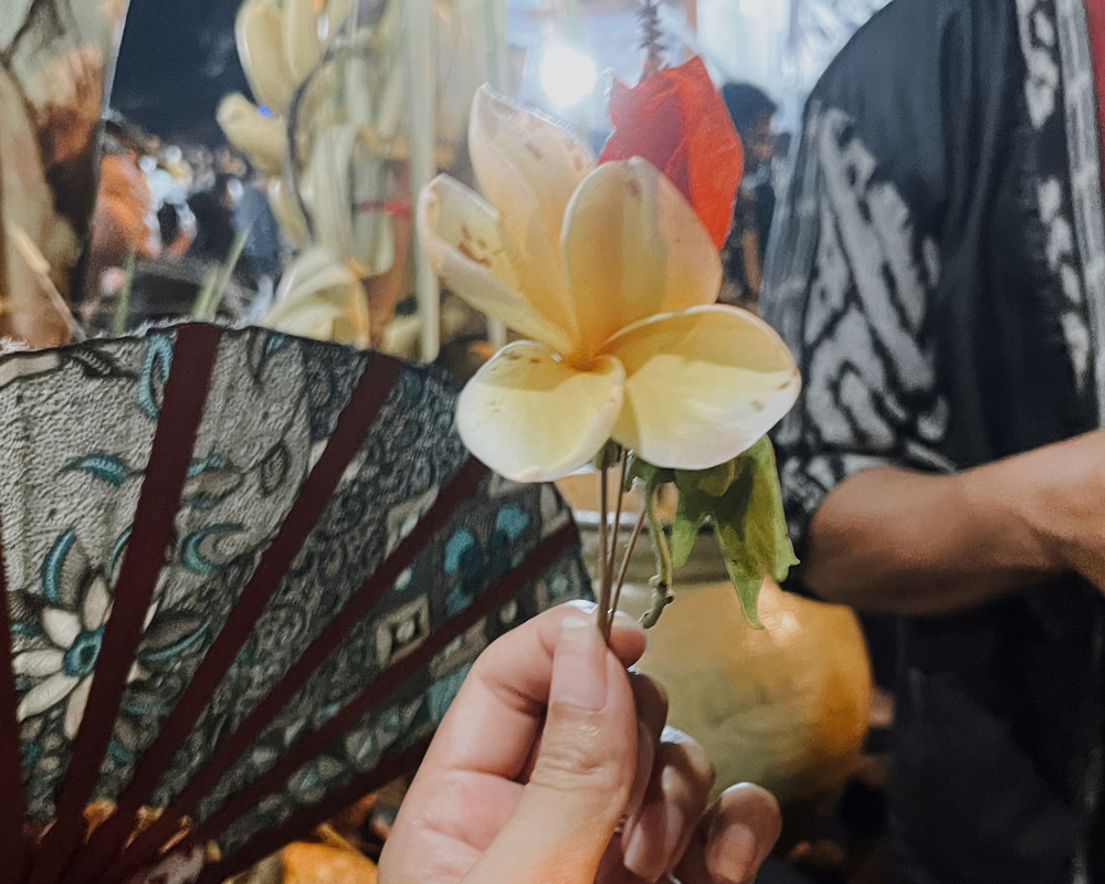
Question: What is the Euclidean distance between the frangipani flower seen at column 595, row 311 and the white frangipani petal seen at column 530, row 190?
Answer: I'd say 2.7 cm.

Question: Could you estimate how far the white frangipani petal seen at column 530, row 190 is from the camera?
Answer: It's roughly 20.0 cm from the lens.

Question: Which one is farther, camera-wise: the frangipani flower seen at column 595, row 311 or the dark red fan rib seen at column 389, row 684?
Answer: The farther one is the dark red fan rib.

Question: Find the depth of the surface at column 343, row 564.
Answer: The camera is 27.8 cm from the surface at column 343, row 564.

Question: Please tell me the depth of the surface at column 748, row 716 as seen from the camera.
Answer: It's roughly 27.3 cm from the lens.

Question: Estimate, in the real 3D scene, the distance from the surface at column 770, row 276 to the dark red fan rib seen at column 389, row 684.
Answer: approx 15.5 cm

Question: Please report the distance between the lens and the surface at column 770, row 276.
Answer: 28.9 cm from the camera.

